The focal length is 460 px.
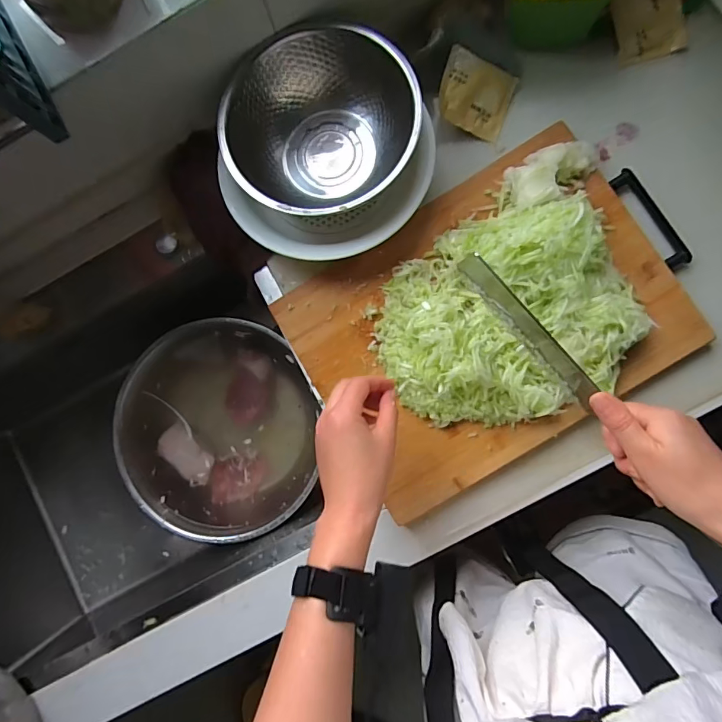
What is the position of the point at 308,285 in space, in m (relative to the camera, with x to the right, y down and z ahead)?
(-0.062, -0.090, 0.542)

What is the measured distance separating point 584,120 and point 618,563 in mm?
520

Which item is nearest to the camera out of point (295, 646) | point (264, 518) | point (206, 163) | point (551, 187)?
point (295, 646)

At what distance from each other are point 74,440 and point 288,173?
581 millimetres

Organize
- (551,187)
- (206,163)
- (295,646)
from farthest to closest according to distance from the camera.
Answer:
(206,163)
(551,187)
(295,646)

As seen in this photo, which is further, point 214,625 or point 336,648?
point 214,625

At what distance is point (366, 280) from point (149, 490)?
440 mm

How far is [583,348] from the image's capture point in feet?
1.55

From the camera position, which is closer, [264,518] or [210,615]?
[210,615]

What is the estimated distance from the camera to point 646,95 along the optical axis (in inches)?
20.92

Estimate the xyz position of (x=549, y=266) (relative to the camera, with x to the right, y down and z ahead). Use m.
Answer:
(0.189, -0.095, 0.457)

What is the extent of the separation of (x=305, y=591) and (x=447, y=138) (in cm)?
50.0

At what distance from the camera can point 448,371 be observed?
47.5cm

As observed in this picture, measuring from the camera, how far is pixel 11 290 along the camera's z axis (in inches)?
22.64

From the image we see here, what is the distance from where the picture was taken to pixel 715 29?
0.52 metres

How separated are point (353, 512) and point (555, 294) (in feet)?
0.98

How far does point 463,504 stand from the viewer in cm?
52.4

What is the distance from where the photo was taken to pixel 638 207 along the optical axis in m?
0.52

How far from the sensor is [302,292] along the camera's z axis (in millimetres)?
540

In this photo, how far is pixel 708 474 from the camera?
311 millimetres

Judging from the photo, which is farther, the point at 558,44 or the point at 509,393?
the point at 558,44

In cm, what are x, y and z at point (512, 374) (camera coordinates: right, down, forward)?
(16.0, 1.5, 48.0)

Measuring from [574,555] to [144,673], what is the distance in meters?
0.55
